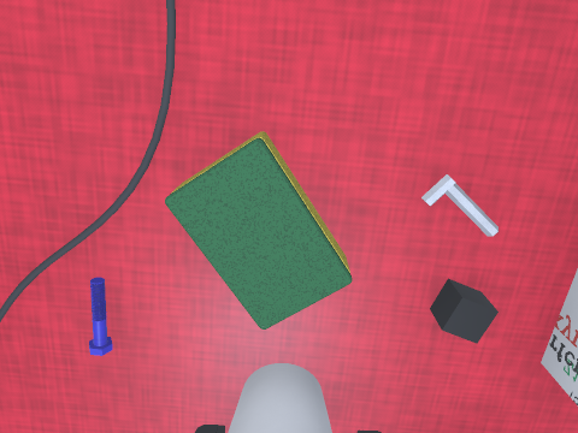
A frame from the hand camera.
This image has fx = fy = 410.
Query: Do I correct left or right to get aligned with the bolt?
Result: Left.
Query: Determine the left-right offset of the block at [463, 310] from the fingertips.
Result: Right 90 mm.
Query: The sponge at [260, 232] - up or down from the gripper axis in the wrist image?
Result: Up.
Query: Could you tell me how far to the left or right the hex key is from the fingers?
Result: Right 88 mm.
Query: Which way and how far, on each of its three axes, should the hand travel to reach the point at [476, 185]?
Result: Right 97 mm; up 43 mm; forward 122 mm.
